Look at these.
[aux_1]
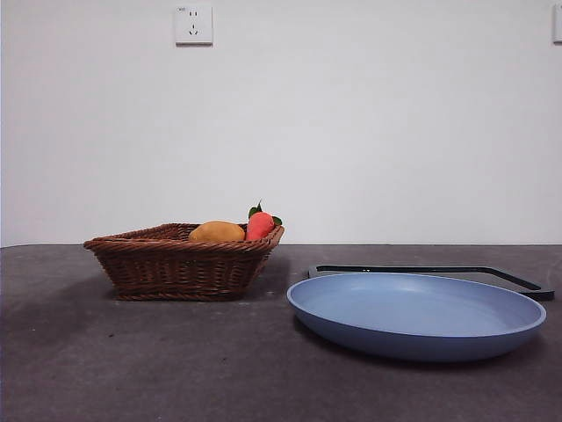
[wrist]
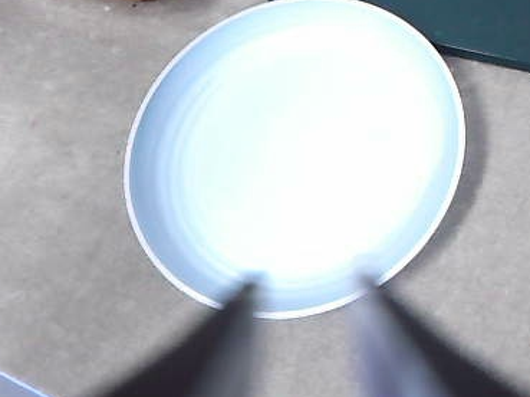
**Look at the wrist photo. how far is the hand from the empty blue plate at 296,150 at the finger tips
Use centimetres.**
27.1

